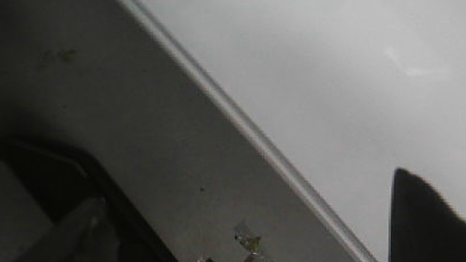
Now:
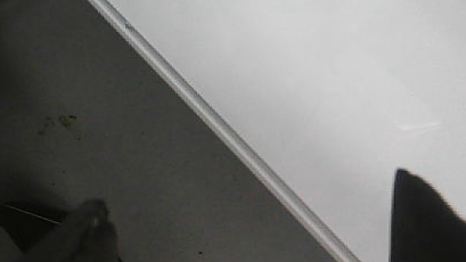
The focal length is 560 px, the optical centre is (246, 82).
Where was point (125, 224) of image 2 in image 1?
[127, 160]
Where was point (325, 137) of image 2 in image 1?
[320, 110]
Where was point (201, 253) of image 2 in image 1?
[201, 190]
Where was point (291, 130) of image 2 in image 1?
[284, 100]
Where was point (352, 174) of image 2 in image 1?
[347, 150]
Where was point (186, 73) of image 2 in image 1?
[175, 31]
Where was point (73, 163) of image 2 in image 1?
[74, 98]
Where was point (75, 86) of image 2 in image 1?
[74, 19]
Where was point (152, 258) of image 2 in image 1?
[153, 193]
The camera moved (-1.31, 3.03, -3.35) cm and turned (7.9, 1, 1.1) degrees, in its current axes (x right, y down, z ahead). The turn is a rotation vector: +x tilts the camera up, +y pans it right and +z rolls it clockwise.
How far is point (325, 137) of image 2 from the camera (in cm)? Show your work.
In image 1: (320, 110)
Lens distortion: small
With the camera's turn undone = (320, 110) rotated by (-7.9, -1, -1.1) degrees = (312, 187)
Shift in y = 187 - 137 = 50 px
Pixels from centre = 187 - 82 = 105 px
Depth = (focal length · move down - pixels from centre · move ahead) / shift = (560 · 3.03 - 105 · (-3.35)) / 50 = (1696.8 - (-351.75)) / 50 = 2048.55 / 50 = 41.0 cm
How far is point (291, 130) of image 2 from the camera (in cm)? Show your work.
In image 1: (284, 100)
Lens distortion: small
With the camera's turn undone = (284, 100) rotated by (-7.9, -1, -1.1) degrees = (276, 177)
Shift in y = 177 - 130 = 47 px
Pixels from centre = 177 - 82 = 95 px
Depth = (focal length · move down - pixels from centre · move ahead) / shift = (560 · 3.03 - 95 · (-3.35)) / 47 = (1696.8 - (-318.25)) / 47 = 2015.05 / 47 = 42.9 cm
